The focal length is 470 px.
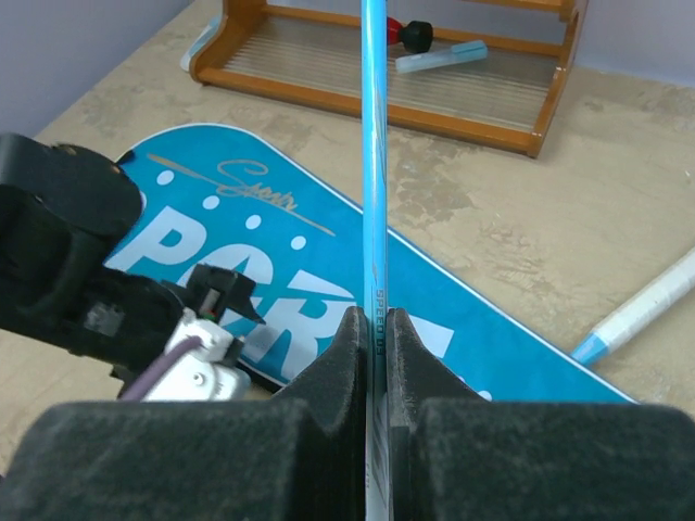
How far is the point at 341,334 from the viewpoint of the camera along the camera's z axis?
0.384 feet

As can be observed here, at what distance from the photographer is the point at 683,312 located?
0.391m

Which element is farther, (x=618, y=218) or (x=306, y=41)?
(x=306, y=41)

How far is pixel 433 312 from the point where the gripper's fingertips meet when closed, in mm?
278

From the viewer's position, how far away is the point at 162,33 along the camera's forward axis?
2.667ft

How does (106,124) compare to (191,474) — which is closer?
(191,474)

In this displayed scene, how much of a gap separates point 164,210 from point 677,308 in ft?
1.767

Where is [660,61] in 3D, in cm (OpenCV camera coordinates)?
(38.0, -24.2, 54.3)

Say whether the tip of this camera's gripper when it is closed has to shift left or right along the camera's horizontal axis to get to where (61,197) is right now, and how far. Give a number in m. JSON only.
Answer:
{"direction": "left", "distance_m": 0.146}

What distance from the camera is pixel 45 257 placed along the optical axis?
24.5 centimetres

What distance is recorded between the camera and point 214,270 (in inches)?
13.77

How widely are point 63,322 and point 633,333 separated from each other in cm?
41.0

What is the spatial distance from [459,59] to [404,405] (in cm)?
60.7

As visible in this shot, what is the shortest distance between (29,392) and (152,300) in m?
0.275

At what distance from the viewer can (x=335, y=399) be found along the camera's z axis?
0.078m

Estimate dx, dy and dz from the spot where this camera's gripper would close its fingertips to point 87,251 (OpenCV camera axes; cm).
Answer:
(-14.0, -2.2, 9.7)

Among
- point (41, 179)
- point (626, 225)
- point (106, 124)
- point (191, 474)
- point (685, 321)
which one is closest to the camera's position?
point (191, 474)

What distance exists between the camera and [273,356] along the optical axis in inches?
17.18

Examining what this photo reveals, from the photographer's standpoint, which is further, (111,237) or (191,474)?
(111,237)

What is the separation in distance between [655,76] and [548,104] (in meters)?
0.175

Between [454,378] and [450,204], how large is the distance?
0.434 m

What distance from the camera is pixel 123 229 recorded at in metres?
0.251

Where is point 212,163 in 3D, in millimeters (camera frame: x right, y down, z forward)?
(-164, -118, 591)

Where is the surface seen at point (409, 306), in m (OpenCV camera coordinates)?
(0.057, 0.042, 0.427)

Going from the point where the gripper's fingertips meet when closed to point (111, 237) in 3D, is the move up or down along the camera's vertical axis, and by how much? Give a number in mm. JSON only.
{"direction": "up", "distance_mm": 29}

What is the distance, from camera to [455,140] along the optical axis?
0.555 m

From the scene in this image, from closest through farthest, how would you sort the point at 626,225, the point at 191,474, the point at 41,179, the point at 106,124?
the point at 191,474, the point at 41,179, the point at 626,225, the point at 106,124
